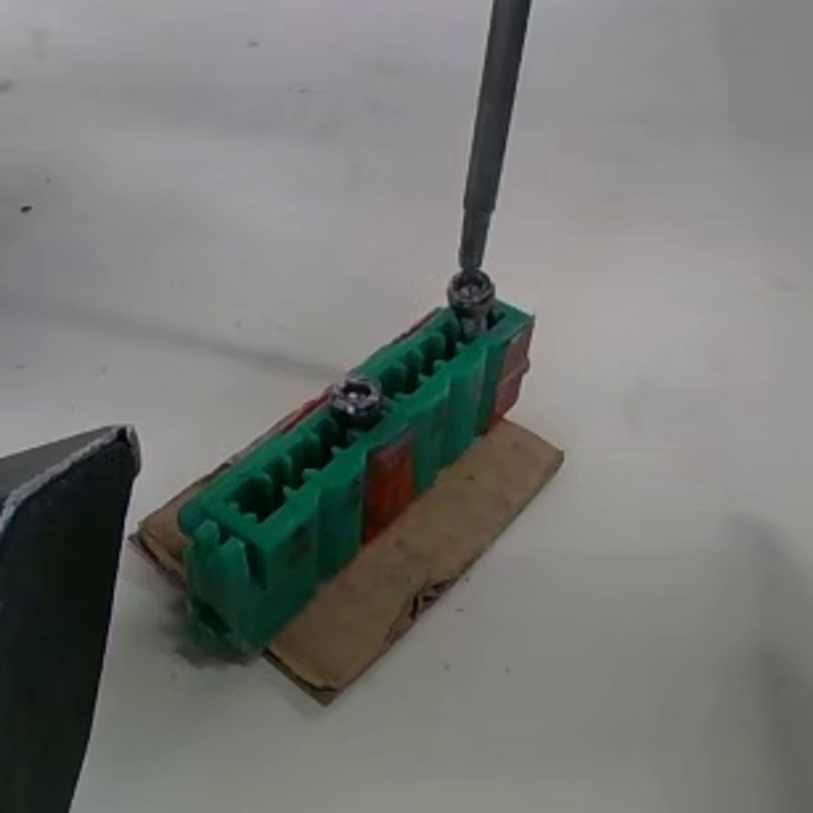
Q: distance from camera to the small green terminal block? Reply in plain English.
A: It's roughly 4 inches from the lens.
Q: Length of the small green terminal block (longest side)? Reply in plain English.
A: About 2 inches, I think.
